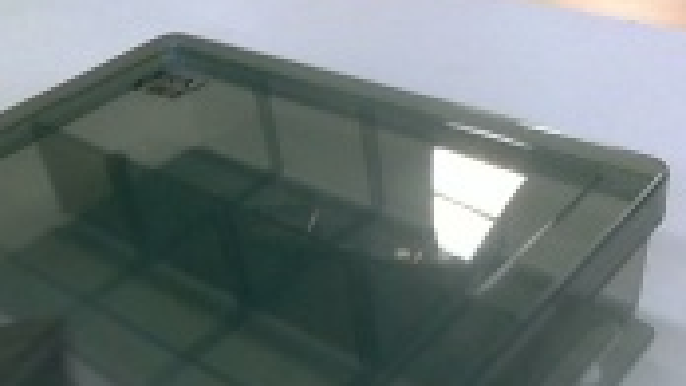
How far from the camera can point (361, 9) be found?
1.501 ft

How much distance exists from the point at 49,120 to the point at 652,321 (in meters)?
0.202

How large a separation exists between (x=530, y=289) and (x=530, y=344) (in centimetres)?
1.2

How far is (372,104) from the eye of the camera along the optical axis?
0.274 metres

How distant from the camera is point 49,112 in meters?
0.294

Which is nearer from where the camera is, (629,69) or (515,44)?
(629,69)

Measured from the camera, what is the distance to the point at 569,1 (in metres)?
0.496

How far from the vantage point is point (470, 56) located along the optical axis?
39.3 centimetres

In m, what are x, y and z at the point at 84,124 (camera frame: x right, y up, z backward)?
(-0.088, 0.023, -0.305)

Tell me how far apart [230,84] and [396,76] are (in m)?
0.096

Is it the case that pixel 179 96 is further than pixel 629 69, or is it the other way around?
pixel 629 69

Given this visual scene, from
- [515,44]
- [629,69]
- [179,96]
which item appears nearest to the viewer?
[179,96]

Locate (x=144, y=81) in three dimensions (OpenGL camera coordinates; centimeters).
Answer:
(-7.0, 3.9, -31.3)

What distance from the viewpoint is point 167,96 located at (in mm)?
317

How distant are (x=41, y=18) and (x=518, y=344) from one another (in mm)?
415

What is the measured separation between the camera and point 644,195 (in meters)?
0.202

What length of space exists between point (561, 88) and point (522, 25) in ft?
0.233

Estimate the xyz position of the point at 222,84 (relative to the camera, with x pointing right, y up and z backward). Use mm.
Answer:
(-42, 38, -314)

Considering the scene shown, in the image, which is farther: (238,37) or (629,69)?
(238,37)

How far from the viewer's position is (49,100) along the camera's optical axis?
0.296m

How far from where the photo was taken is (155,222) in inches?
10.67

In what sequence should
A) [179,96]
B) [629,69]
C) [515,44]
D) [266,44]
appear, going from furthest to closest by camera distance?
[266,44], [515,44], [629,69], [179,96]

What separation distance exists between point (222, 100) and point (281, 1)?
0.176m
